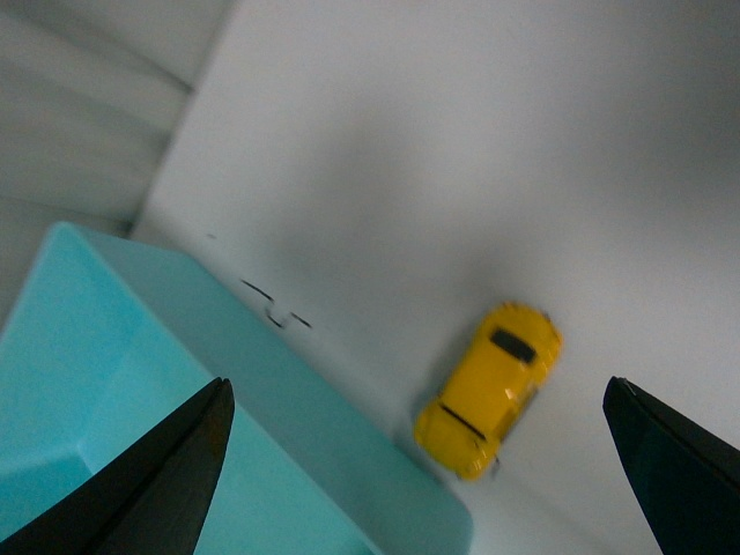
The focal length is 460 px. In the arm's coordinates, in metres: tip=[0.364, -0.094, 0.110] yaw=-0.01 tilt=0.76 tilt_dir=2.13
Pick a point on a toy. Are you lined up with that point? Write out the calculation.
Toy: at (491, 387)
Where the gripper would land if lowered straight down: (514, 353)
Offset right in the image ≈ -0.012 m
Offset up in the image ≈ -0.018 m
Image right, in the arm's axes = (cos(yaw), sin(yaw)) = (cos(-0.01), sin(-0.01)) = (1.000, -0.010)
Image up, in the arm's axes = (-sin(yaw), cos(yaw)) = (0.010, 1.000)
Move = offset right × image right + offset up × image up = -0.012 × (1.000, -0.010) + (-0.018) × (0.010, 1.000) = (-0.012, -0.018) m
Target = tip + move = (0.364, -0.094) + (-0.012, -0.018) = (0.352, -0.112) m
Distance to move = √((-0.012)² + (-0.018)²) = 0.022 m
Lined up (within 0.02 m)? 0.022 ≥ 0.02, so no
